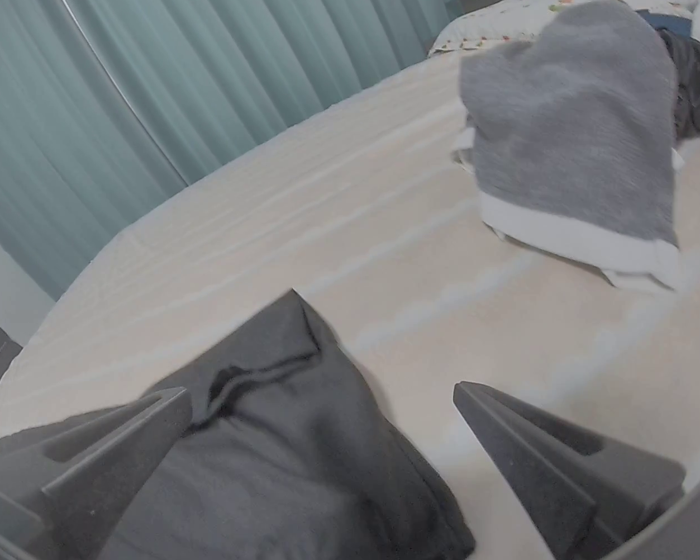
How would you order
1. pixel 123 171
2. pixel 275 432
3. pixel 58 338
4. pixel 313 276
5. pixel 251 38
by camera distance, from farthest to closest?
pixel 123 171 → pixel 251 38 → pixel 58 338 → pixel 313 276 → pixel 275 432

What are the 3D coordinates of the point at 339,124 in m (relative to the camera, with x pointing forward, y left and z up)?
(0.590, 0.017, 0.345)

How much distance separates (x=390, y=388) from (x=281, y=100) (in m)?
1.281

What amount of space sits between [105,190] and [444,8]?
6.314ft

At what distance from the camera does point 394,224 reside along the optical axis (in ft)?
0.843

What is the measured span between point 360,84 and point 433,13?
470 millimetres

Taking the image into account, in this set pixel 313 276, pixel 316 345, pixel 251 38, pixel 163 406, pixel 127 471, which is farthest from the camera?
pixel 251 38

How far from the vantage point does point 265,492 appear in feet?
0.436

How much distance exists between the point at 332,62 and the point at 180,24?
665mm

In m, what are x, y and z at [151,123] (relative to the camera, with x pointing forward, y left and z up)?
(1.021, 0.909, 0.708)

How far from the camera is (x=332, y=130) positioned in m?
0.581

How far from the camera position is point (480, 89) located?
0.176m

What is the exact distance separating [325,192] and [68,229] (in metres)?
1.936

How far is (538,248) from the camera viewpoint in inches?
6.96

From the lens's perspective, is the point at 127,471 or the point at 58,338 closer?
the point at 127,471

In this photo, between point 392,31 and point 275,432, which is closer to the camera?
point 275,432

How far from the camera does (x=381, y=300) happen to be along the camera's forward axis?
20.5 cm

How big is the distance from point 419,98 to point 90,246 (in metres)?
1.992

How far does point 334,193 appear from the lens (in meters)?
0.352

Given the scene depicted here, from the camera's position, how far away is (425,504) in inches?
4.10

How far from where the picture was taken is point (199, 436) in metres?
0.169

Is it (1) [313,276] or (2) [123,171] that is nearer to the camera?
(1) [313,276]

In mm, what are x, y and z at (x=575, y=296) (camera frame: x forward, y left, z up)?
(145, -129, -12)
